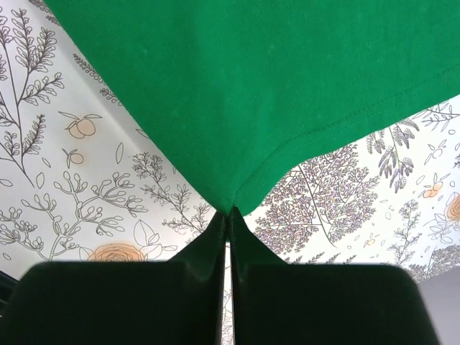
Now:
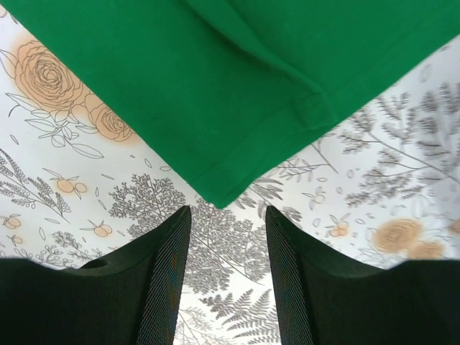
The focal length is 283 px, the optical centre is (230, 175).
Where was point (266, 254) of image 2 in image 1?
[359, 211]
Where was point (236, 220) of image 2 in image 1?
[356, 166]
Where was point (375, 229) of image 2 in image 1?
[457, 194]
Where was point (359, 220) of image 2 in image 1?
[452, 182]
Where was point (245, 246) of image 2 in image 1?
[346, 200]
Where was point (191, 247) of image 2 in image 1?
[294, 195]
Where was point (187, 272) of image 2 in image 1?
[272, 227]
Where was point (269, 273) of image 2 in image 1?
[349, 234]
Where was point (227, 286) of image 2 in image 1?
[302, 247]
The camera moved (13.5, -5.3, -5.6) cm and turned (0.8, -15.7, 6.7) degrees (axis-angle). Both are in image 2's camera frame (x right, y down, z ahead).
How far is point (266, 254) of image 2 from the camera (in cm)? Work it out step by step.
Match in image 1: (359, 211)
Lens distortion: small
Without the rotation = (359, 211) rotated by (-0.8, 15.7, -6.7) degrees = (474, 199)
Disparity in x = 474 - 266 = 208 px
Pixels from centre = 474 - 230 = 244 px
Depth = (focal length · move right - pixels from centre · move ahead) / disparity = (283 · 13.5 - 244 · (-5.6)) / 208 = (3820.5 - (-1366.4)) / 208 = 5186.9 / 208 = 24.9 cm
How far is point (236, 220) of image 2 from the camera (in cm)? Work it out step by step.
Match in image 1: (356, 166)
Lens distortion: small
Without the rotation = (356, 166) rotated by (-0.8, 15.7, -6.7) degrees = (462, 146)
Disparity in x = 462 - 236 = 226 px
Pixels from centre = 462 - 230 = 232 px
Depth = (focal length · move right - pixels from centre · move ahead) / disparity = (283 · 13.5 - 232 · (-5.6)) / 226 = (3820.5 - (-1299.2)) / 226 = 5119.7 / 226 = 22.7 cm
